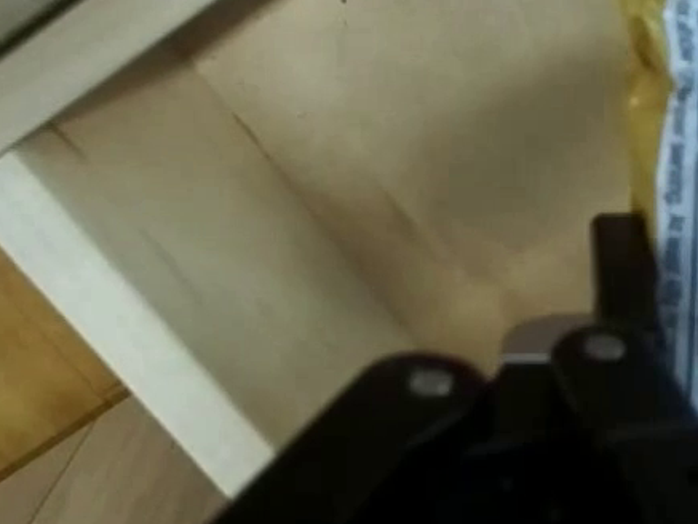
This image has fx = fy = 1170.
Q: So how far away from us is the surface at x=47, y=310 in this picture? [cm] Round it.
A: 113
Q: does the surface at x=95, y=251 sit closer to the lens than the surface at x=249, y=301 does
True or false?
A: true
Q: Order the surface at x=26, y=299 and the surface at x=251, y=315 by distance to the camera: which is closest?
A: surface at x=251, y=315
Q: Next, the distance between the surface at x=47, y=310 and the surface at x=95, y=251. [cm] Round it.
A: 95
Q: what's the real distance the surface at x=249, y=301 to the surface at x=245, y=329
[cm] Round it.
A: 1
Q: How far is the surface at x=251, y=315 from the surface at x=26, y=299? [cm] Round it.
A: 93
